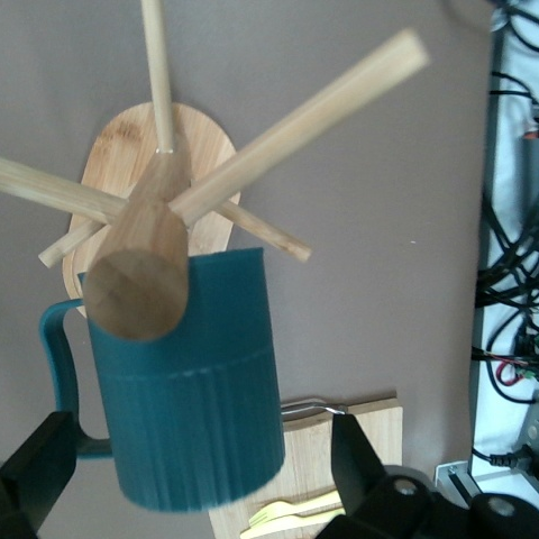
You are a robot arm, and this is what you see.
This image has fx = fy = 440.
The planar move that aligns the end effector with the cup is 0.1 centimeters to the left and 3.2 centimeters up.
